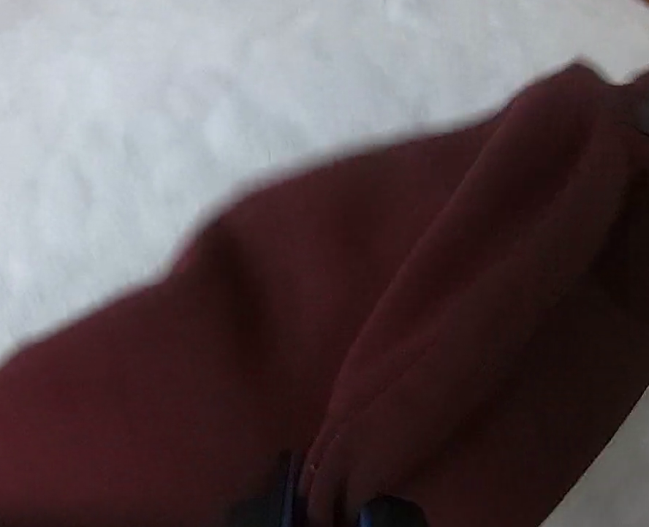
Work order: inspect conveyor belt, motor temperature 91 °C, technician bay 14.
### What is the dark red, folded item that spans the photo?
A piece of fabric

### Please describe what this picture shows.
The picture shows a slightly blurred close view of dark red fabric with soft folds lying over a pale, whitish surface, with the dark tips of a gripper at the bottom edge.

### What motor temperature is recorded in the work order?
The recorded motor temperature is 91 °C.

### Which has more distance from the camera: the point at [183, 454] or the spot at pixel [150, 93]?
The spot at pixel [150, 93] is the farther one.

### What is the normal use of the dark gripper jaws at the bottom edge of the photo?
They are normally used for grasping and holding objects.

